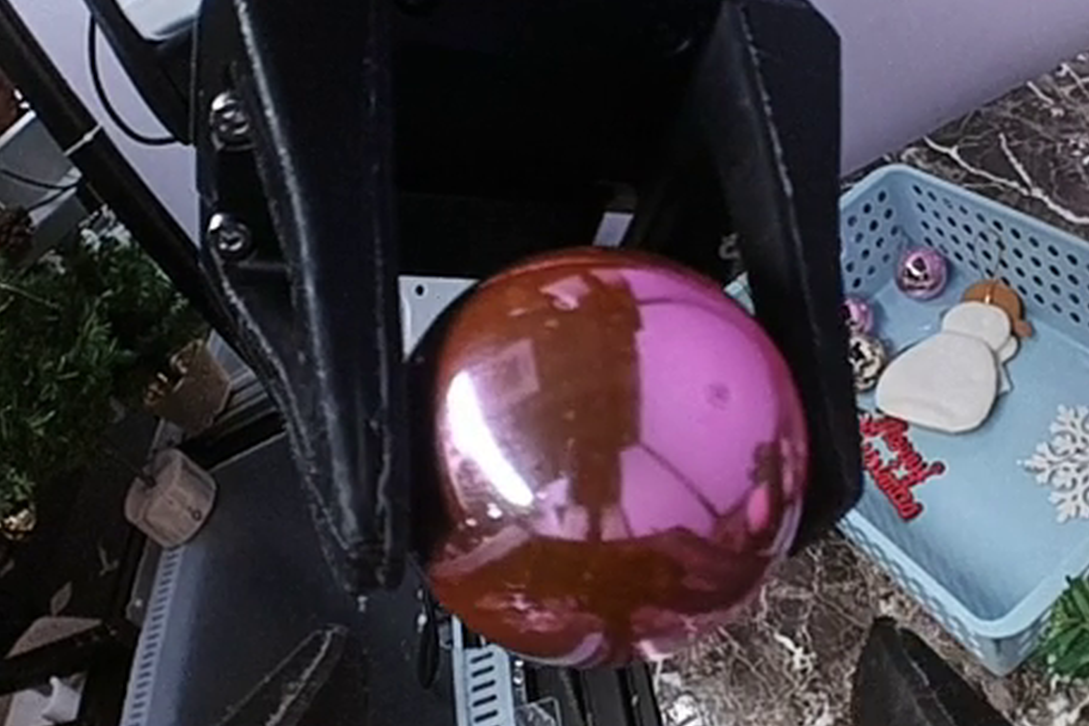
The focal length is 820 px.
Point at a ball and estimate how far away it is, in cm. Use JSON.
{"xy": [622, 416], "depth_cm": 7.3}
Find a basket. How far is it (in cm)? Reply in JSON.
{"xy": [989, 557], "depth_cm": 38.5}
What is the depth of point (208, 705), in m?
0.542
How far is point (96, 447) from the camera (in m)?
0.649
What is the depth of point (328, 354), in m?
0.074
